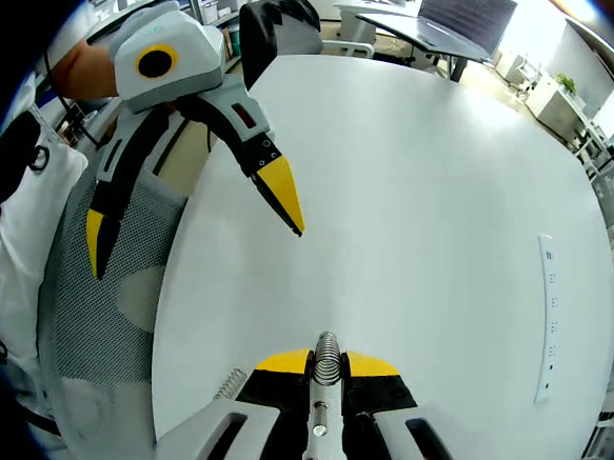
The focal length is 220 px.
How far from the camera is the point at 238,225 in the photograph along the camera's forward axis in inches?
10.20

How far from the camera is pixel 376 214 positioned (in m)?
0.255

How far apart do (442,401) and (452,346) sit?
0.224 ft

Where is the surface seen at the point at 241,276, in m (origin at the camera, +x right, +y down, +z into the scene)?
(-0.072, 0.050, 0.234)

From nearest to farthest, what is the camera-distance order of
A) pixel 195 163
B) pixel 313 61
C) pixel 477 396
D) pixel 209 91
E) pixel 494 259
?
pixel 209 91
pixel 477 396
pixel 494 259
pixel 313 61
pixel 195 163

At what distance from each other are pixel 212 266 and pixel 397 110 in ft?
1.265

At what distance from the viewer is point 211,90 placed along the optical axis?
12.5 centimetres

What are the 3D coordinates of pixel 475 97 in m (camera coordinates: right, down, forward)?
(0.422, -0.357, 0.377)

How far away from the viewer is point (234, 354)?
0.201 m

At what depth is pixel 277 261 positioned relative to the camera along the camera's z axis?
23.9cm

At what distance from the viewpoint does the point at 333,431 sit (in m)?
0.160

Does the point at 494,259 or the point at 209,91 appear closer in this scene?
the point at 209,91

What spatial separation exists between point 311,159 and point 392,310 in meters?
0.214

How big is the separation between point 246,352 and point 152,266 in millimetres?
178

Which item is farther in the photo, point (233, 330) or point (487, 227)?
point (487, 227)

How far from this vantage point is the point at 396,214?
0.832 feet

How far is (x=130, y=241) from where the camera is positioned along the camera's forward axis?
0.226m

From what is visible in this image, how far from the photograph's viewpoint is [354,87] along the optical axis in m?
0.368

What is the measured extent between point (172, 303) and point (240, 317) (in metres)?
0.094

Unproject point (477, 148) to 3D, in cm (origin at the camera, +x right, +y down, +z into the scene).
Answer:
(30.4, -15.5, 29.9)

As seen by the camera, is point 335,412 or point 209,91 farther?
point 335,412

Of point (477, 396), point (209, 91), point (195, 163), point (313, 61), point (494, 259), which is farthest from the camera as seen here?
point (195, 163)

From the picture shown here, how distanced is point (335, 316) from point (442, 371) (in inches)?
5.59
